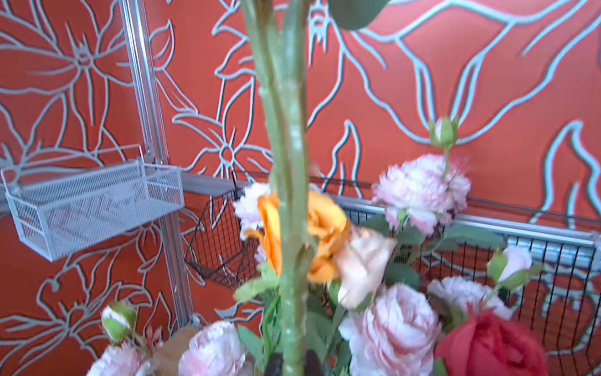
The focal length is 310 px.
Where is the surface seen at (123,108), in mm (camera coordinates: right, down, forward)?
(-398, -167, 677)

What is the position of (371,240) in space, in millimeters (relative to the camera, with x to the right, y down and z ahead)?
(49, 34, 213)

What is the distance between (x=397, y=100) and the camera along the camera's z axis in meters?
0.426

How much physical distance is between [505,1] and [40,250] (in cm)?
71.0

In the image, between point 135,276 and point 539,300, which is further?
point 135,276

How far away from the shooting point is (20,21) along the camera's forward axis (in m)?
0.516

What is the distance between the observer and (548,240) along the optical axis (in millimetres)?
350

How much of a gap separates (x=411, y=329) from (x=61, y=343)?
741 mm

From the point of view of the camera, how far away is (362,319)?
21.9cm

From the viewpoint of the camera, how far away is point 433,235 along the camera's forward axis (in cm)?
31.3

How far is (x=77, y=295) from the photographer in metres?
0.637

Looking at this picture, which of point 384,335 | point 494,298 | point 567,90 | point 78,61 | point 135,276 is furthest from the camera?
point 135,276

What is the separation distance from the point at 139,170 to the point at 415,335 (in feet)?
2.212

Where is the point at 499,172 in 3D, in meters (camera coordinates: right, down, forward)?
(0.245, -0.018, 0.384)

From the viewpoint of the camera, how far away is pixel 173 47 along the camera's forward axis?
2.088ft

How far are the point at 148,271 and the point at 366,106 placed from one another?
0.663 m

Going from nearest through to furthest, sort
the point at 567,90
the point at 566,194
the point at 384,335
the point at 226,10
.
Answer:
the point at 384,335, the point at 567,90, the point at 566,194, the point at 226,10

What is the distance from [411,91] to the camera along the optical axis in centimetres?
41.3

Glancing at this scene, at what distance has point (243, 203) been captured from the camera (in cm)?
34.1

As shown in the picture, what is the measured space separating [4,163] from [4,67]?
153 mm

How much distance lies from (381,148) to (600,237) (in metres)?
0.256

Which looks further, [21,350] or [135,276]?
[135,276]

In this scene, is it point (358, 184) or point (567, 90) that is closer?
point (567, 90)
